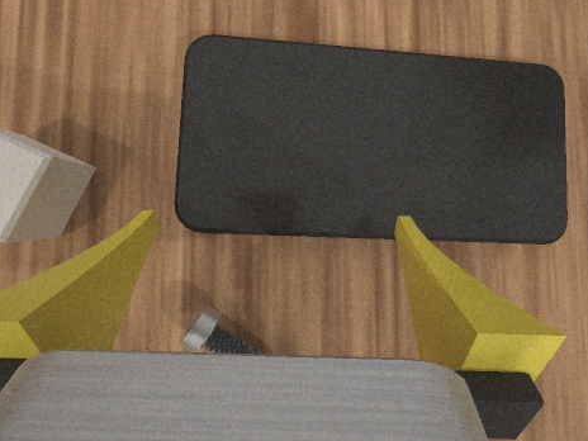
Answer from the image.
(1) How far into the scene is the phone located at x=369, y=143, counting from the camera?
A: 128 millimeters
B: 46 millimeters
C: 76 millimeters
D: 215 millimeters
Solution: A
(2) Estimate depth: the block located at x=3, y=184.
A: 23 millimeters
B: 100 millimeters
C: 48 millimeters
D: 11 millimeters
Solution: B
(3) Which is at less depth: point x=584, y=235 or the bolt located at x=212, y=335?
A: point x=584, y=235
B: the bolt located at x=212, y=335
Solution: B
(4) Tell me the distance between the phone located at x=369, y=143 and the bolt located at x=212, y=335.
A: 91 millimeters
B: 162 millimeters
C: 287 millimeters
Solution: A
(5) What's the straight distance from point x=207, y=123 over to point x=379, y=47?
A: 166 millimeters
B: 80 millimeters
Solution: B
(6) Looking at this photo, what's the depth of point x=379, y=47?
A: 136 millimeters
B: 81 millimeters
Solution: A
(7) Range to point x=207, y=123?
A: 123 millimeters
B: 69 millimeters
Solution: A
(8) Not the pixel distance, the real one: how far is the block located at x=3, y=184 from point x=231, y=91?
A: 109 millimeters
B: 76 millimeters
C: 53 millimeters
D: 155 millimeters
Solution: B
